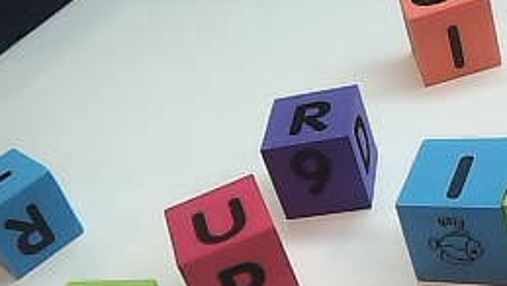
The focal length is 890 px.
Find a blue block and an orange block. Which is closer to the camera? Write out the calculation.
Blue block: pixel (453, 218), depth ≈ 40.5 cm
Orange block: pixel (449, 16), depth ≈ 55.0 cm
Depths: 40.5 < 55.0
Answer: blue block
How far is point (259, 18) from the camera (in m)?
0.734
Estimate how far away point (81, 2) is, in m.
0.884
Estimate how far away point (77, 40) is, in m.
0.811
